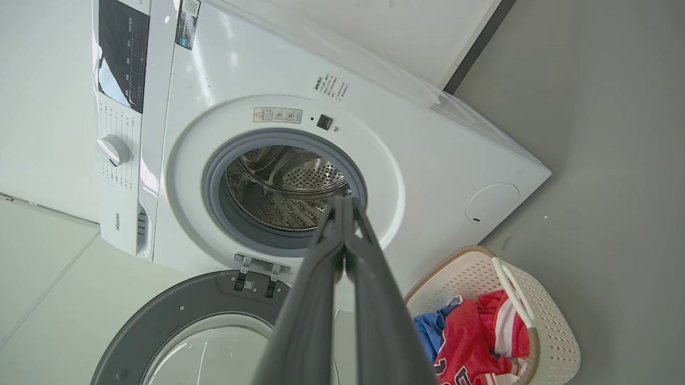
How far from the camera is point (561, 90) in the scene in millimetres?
596

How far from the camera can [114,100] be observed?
432 millimetres

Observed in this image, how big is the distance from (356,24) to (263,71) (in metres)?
0.641

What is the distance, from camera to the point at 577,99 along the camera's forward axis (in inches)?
21.72

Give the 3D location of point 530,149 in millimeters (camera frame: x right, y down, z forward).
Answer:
(456, -93, 624)

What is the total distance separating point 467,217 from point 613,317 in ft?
0.907

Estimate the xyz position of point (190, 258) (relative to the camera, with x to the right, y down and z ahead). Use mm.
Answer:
(-360, 169, 637)

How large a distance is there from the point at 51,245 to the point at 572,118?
1.962m

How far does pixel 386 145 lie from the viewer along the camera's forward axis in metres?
0.469

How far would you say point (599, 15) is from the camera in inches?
21.85

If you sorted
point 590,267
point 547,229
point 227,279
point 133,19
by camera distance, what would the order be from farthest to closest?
point 227,279
point 547,229
point 590,267
point 133,19

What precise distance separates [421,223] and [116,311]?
4.308 ft

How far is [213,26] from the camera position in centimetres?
36.0

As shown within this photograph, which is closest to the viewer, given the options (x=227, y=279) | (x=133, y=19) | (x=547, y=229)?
(x=133, y=19)

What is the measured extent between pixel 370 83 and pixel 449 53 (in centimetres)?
71.1

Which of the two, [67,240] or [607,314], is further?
[67,240]

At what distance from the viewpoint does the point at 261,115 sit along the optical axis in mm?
454

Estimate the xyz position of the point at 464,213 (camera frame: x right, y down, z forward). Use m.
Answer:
(0.272, 0.054, 0.574)

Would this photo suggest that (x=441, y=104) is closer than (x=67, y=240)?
Yes

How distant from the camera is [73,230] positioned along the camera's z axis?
1252mm

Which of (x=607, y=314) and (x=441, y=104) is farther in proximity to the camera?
(x=441, y=104)

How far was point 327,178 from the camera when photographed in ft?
3.141

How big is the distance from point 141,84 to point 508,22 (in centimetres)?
103.6
